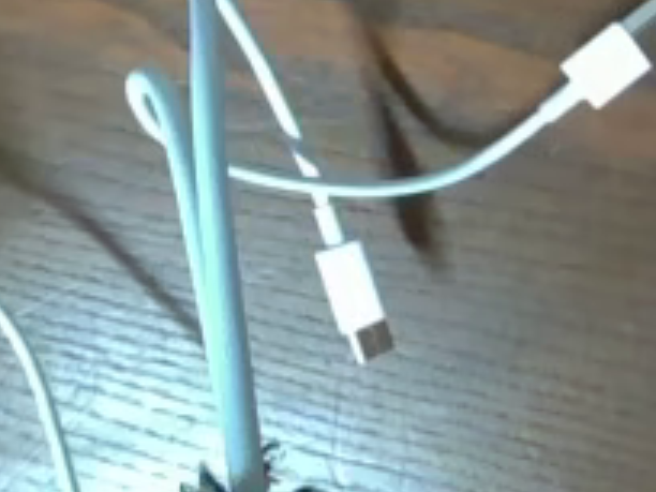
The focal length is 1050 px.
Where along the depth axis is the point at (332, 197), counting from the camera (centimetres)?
22.7
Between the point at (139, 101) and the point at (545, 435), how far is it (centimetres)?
11.4
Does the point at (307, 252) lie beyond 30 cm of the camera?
No.
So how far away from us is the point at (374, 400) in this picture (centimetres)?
23.4
